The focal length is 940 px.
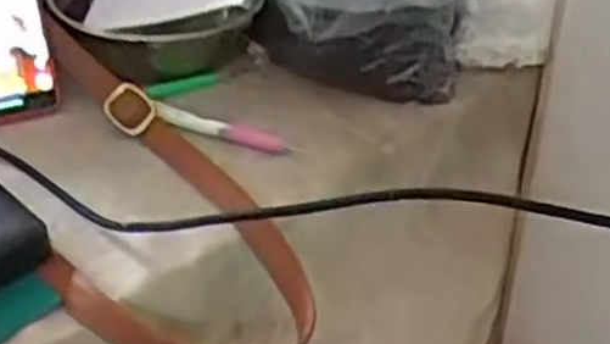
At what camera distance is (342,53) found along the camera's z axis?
25.57 inches

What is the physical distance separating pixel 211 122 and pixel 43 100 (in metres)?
0.12

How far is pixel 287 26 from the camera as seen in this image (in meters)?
0.66

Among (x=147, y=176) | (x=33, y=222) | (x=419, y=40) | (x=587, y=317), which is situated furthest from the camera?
(x=587, y=317)

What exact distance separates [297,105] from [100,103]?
13.7 centimetres

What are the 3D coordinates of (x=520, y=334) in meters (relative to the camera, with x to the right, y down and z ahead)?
(0.193, 0.145, 0.844)

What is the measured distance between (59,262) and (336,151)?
0.637ft

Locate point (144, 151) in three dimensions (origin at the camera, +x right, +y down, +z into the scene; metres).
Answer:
(-0.105, -0.013, 0.615)

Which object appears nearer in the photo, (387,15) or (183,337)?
(183,337)

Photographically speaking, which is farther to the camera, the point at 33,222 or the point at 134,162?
the point at 134,162

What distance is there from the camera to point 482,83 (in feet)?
2.31

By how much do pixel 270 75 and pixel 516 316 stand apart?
0.33 m

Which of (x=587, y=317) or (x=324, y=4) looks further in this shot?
(x=587, y=317)

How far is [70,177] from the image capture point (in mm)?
597

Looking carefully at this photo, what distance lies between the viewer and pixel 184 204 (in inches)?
22.59

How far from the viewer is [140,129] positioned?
62.9 centimetres

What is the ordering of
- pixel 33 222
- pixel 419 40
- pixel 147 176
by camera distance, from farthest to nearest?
pixel 419 40
pixel 147 176
pixel 33 222

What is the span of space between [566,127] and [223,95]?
23.8cm

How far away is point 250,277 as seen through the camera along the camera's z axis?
561 millimetres

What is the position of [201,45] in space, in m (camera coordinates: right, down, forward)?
(-0.073, -0.089, 0.661)

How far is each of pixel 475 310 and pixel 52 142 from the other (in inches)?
14.97

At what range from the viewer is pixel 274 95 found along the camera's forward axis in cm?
65.3

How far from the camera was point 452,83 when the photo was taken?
0.69 metres
